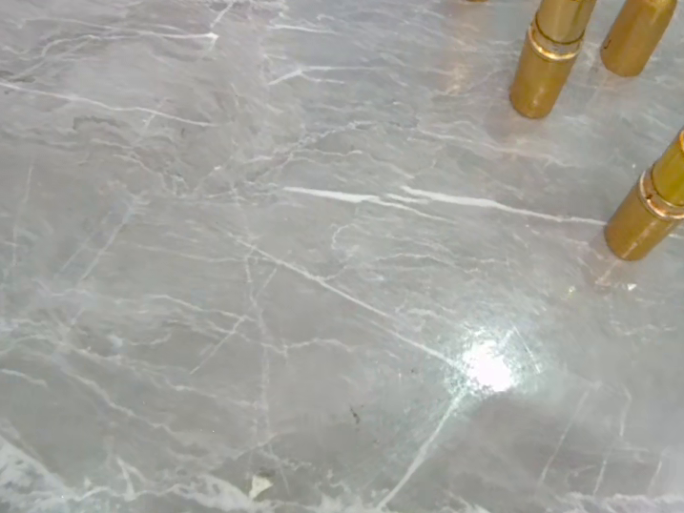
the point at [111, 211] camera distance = 22.9 centimeters
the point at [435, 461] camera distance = 19.4 centimeters
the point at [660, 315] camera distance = 20.8 centimeters
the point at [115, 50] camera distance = 25.3 centimeters
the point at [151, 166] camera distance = 23.5 centimeters
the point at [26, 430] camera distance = 20.4 centimeters
